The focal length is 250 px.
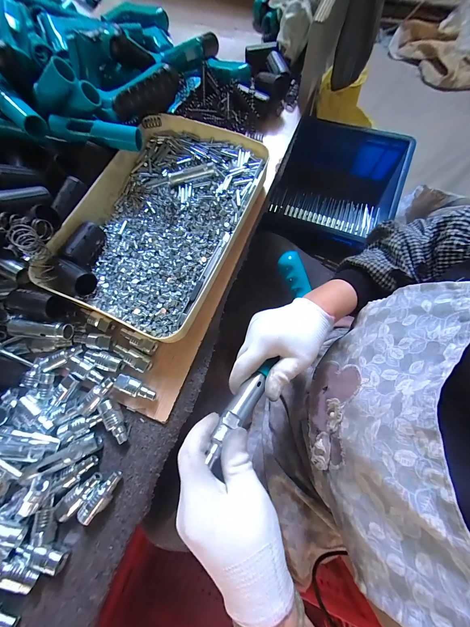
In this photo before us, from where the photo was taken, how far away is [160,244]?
0.35 meters

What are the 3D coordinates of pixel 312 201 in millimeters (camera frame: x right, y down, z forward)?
(213, -309, 679)

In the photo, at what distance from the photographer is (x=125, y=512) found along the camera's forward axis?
0.28m

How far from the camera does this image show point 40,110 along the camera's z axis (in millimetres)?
353

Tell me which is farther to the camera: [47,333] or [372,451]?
[47,333]

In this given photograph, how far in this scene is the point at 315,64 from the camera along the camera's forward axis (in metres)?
0.58

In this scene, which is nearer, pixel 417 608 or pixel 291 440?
pixel 417 608

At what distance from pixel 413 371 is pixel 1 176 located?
1.640 feet

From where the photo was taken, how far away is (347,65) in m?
0.62

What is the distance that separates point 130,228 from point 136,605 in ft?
3.41

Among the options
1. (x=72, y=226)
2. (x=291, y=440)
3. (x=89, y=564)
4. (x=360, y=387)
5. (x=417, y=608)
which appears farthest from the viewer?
(x=291, y=440)

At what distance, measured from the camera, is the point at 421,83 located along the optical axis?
3.888 feet

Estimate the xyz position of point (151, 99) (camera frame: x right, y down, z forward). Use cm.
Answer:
(-12.4, -31.5, 36.2)

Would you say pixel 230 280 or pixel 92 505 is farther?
pixel 230 280

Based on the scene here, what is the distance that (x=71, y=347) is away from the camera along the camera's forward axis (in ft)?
1.05

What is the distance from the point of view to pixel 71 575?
0.26 meters

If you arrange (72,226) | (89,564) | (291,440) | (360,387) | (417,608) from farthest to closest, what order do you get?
(291,440) > (72,226) > (89,564) > (360,387) > (417,608)

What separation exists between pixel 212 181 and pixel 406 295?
0.977 ft

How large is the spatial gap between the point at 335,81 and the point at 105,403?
0.94 m

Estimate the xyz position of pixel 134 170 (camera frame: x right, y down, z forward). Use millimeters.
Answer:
(-166, -238, 408)

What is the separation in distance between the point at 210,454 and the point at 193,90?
56.7 centimetres

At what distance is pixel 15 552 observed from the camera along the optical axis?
25.7cm

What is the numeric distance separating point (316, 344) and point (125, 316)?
9.07 inches
